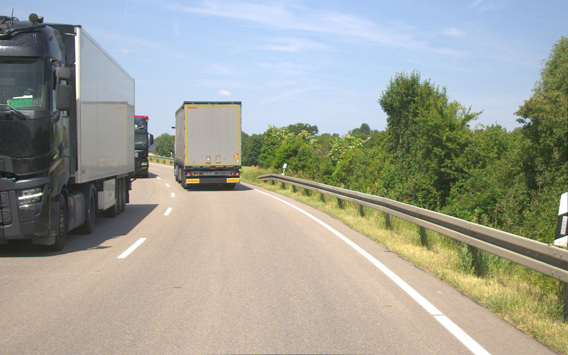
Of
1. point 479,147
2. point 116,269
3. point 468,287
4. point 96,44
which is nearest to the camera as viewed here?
point 468,287

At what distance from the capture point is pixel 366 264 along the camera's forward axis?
14.9 m

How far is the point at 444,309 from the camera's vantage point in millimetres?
10425

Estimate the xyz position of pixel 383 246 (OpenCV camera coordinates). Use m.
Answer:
(1.78, 1.26, 17.72)

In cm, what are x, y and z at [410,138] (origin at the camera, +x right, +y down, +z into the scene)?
(522, -144, 4130)

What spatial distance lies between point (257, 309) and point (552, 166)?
18.2 metres

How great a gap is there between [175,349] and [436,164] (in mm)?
30235

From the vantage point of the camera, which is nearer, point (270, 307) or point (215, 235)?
point (270, 307)

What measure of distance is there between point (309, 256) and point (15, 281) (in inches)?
193

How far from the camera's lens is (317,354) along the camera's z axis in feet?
26.6

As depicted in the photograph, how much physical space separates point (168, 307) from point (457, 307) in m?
3.02

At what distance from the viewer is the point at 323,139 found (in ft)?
249

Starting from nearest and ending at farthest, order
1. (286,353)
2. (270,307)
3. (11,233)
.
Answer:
(286,353)
(270,307)
(11,233)

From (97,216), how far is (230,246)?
427cm

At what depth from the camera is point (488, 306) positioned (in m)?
10.7

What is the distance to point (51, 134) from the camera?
55.1 feet

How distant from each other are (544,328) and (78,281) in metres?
6.15

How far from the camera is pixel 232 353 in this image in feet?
26.8

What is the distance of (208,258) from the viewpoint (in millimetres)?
15765

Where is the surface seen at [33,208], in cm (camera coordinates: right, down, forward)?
(-409, 57, 1670)

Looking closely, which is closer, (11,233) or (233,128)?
(11,233)

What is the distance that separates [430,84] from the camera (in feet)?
128

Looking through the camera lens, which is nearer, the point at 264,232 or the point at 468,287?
the point at 468,287
